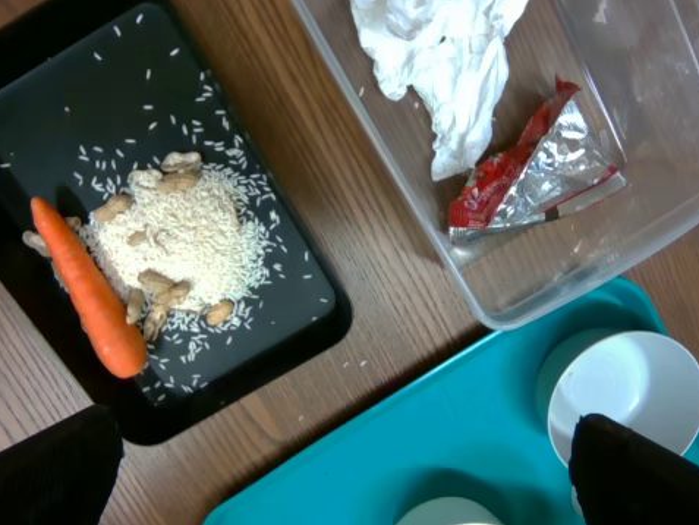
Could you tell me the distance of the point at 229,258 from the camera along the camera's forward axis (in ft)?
1.117

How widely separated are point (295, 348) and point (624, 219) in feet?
0.888

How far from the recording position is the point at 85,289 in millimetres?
318

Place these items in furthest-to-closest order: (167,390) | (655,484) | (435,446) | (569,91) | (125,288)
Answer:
1. (435,446)
2. (167,390)
3. (125,288)
4. (569,91)
5. (655,484)

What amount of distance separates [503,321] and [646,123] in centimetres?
18.1

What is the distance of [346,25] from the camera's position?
324 mm

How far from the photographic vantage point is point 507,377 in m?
0.380

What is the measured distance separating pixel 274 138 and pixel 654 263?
1.011 ft

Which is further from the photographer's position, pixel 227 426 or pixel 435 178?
pixel 227 426

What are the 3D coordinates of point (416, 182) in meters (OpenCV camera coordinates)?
(0.049, -0.058, 0.345)

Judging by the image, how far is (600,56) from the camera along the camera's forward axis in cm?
33.0

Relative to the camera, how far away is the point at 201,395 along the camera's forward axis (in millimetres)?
360

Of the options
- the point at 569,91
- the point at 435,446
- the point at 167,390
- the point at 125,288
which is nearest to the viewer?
the point at 569,91

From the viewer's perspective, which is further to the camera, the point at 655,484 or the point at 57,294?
the point at 57,294

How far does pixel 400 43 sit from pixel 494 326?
0.185 metres

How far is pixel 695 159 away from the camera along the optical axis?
29.3 cm

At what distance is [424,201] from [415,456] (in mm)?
206

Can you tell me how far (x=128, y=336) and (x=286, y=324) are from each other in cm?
11.0

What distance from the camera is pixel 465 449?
38.9 centimetres

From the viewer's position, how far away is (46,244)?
0.314 meters

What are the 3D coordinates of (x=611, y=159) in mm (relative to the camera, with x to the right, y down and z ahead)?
(196, -77, 354)

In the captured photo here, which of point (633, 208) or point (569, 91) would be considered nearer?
point (569, 91)

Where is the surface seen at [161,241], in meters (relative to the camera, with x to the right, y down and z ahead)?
(-0.130, -0.015, 0.330)
